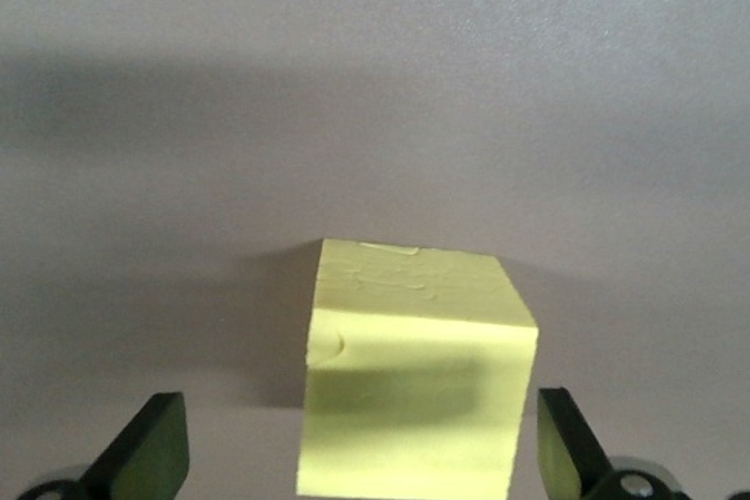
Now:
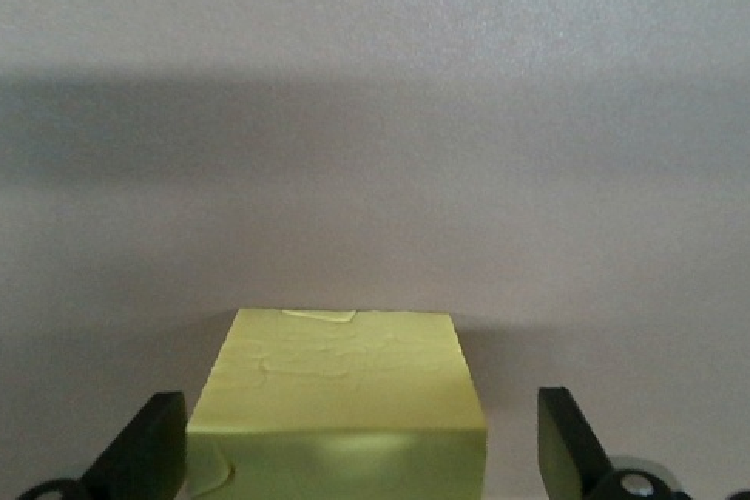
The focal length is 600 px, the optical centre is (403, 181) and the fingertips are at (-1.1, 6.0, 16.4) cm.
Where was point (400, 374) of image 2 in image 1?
[464, 291]
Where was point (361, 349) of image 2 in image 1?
[430, 273]
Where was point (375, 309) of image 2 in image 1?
[434, 247]
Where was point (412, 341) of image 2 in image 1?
[469, 271]
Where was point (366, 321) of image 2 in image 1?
[429, 255]
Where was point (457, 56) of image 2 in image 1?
[521, 44]
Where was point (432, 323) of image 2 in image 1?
[482, 260]
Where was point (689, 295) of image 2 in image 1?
[690, 257]
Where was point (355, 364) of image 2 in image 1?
[428, 282]
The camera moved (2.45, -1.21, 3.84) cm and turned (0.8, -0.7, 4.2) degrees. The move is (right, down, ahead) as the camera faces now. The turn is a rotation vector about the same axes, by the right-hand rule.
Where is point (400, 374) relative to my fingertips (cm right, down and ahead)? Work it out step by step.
Match in image 1: (464, 291)
Lens distortion: small
Without the rotation = (464, 291) rotated by (-0.8, 0.7, -4.2) degrees = (480, 295)
Disparity in x = 480 - 400 = 80 px
Pixels from centre = 480 - 403 = 77 px
Depth = (focal length * move right - pixels from centre * move ahead) / disparity = (600 * 2.45 - 77 * 3.84) / 80 = (1470 - 295.68) / 80 = 1174.32 / 80 = 14.7 cm
Right of the camera = (x - centre x) * depth / focal length = (400 - 403) * 14.7 / 600 = -0.1 cm
Down from the camera = (y - centre y) * depth / focal length = (374 - 181) * 14.7 / 600 = 4.7 cm
Offset = (right, down, depth) - fingertips = (-0.1, 4.7, 14.7) - (-1.1, 6.0, 16.4) = (1.0, -1.3, -1.7) cm
Between the fingers? maybe
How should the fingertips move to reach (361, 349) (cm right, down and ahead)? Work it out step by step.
Match in image 1: (430, 273)
Lens distortion: small
Without the rotation = (430, 273) rotated by (-0.8, 0.7, -4.2) degrees = (444, 279)
Disparity in x = 444 - 361 = 83 px
Pixels from centre = 444 - 403 = 41 px
Depth = (focal length * move right - pixels from centre * move ahead) / disparity = (600 * 2.45 - 41 * 3.84) / 83 = (1470 - 157.44) / 83 = 1312.56 / 83 = 15.8 cm
Right of the camera = (x - centre x) * depth / focal length = (361 - 403) * 15.8 / 600 = -1.1 cm
Down from the camera = (y - centre y) * depth / focal length = (349 - 181) * 15.8 / 600 = 4.4 cm
Offset = (right, down, depth) - fingertips = (-1.1, 4.4, 15.8) - (-1.1, 6.0, 16.4) = (0.0, -1.6, -0.6) cm
Between the fingers? maybe
